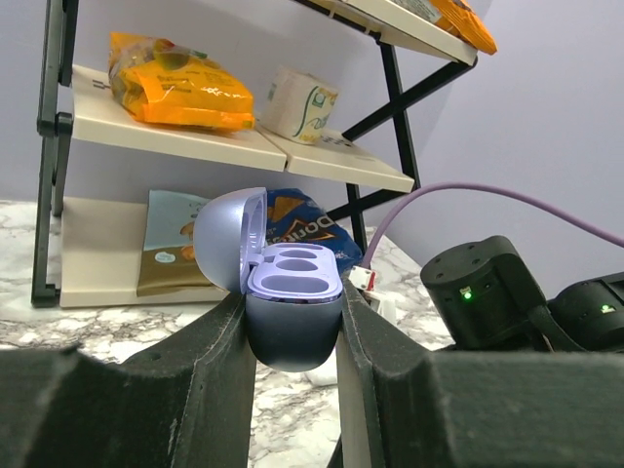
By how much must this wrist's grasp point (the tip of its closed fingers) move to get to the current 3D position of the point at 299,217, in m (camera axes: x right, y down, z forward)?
(-0.021, -0.057, 0.563)

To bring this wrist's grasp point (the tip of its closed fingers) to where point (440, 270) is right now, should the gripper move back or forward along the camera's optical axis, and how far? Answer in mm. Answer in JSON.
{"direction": "forward", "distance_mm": 139}

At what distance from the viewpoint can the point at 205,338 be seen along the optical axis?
0.083 meters

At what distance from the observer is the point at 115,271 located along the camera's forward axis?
19.46 inches

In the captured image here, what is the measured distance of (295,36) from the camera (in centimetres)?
68.1

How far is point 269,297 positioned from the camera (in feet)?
0.340

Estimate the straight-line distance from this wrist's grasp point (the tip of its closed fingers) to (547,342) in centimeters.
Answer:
22.0

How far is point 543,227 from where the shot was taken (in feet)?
2.423

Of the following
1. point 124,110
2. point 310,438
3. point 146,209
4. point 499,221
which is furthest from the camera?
point 499,221

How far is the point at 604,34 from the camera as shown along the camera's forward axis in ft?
2.209

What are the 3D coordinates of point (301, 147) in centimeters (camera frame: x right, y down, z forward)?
(-1.9, -13.6, 57.2)

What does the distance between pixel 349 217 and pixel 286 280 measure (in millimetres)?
699

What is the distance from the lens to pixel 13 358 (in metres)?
0.034

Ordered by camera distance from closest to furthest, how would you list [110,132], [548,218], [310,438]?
[310,438] → [110,132] → [548,218]

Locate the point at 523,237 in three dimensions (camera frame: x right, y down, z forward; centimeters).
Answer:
(42.4, -0.3, 77.1)

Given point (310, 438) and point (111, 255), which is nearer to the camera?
point (310, 438)

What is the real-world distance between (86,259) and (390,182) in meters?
0.442

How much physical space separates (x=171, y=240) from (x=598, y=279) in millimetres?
520

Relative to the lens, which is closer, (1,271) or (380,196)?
(1,271)

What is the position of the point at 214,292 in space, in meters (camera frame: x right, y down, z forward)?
(-0.135, 0.074, 0.519)

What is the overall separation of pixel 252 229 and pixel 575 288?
11.05 inches

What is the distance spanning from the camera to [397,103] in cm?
65.1

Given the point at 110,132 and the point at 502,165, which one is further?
the point at 502,165

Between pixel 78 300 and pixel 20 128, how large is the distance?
1.010ft

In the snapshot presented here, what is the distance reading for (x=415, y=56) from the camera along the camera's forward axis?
831mm

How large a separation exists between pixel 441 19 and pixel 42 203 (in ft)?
1.802

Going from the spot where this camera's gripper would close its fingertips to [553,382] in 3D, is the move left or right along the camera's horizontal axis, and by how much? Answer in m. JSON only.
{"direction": "right", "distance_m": 0.028}
